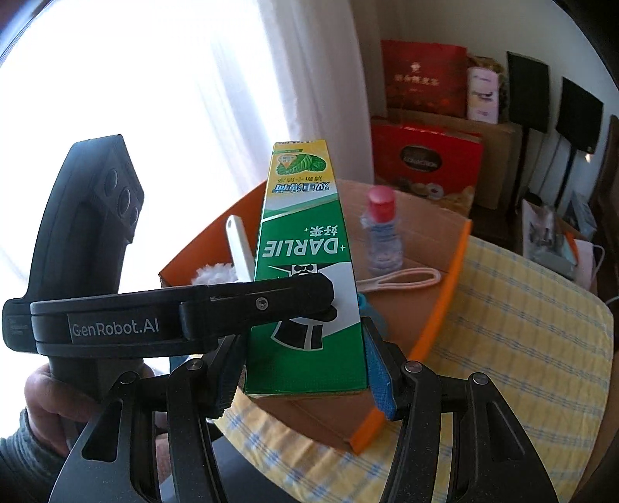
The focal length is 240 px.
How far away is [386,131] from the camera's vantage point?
0.527 meters

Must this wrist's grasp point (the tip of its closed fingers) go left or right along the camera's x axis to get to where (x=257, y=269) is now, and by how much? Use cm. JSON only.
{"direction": "left", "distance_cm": 2.7}

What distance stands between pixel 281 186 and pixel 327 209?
0.149 ft

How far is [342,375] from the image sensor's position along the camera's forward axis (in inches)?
3.69

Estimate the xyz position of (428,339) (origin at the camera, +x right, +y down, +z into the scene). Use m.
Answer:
(0.086, 0.057, 0.140)

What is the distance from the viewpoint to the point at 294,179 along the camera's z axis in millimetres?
185

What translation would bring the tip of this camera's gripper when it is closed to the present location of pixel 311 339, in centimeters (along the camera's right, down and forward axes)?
(0.3, 0.2, -2.5)

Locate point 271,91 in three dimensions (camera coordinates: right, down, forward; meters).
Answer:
(-0.049, -0.253, 0.300)

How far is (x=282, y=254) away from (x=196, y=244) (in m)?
0.210

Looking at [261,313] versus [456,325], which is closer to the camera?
[261,313]

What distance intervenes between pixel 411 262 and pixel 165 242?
0.420 meters

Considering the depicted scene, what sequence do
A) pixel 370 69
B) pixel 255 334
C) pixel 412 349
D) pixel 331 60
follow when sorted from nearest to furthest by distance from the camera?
pixel 255 334 → pixel 412 349 → pixel 331 60 → pixel 370 69

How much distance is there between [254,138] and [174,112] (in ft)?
0.476

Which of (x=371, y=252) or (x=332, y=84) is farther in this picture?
(x=332, y=84)

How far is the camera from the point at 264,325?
11.0 centimetres

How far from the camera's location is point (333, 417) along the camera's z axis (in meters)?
0.192

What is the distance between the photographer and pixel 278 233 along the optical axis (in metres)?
0.148

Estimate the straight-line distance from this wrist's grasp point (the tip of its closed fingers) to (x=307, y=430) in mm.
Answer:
84

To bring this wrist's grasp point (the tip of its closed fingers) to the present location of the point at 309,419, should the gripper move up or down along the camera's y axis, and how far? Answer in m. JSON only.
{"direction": "down", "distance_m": 0.114}

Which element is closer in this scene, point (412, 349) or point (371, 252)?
point (412, 349)

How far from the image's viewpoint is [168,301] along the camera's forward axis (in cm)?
6.6

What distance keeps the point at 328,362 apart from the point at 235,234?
225mm

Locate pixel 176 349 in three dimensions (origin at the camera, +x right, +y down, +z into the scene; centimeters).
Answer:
(-4.3, 3.1, 6.8)

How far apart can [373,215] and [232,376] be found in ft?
0.625

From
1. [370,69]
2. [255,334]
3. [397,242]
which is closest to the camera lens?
[255,334]

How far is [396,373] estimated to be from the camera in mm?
73

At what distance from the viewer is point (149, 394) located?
0.060 m
